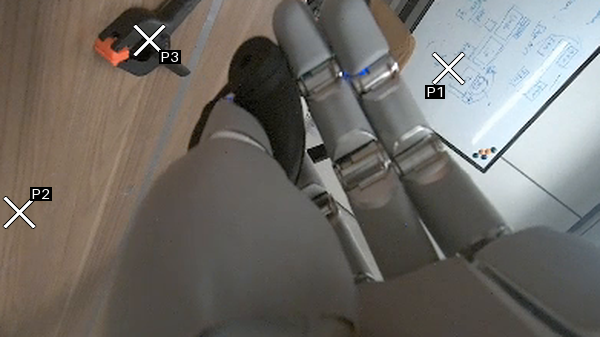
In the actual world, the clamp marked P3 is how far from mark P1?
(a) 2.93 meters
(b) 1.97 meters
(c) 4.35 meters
(b) 1.97 meters
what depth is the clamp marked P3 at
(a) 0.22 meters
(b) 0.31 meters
(b) 0.31 meters
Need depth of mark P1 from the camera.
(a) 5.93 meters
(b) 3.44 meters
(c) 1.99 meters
(c) 1.99 meters
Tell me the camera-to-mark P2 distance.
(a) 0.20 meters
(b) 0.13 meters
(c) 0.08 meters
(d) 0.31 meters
(d) 0.31 meters
